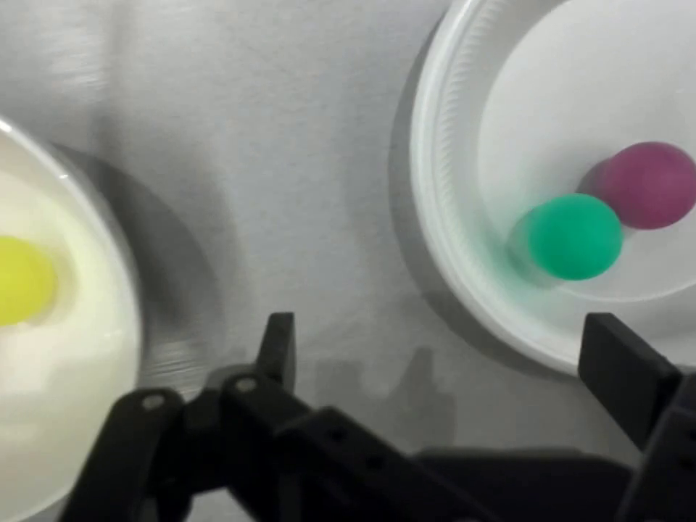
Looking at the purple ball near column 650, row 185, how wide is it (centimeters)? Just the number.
3.7
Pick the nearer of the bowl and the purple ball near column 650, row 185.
purple ball
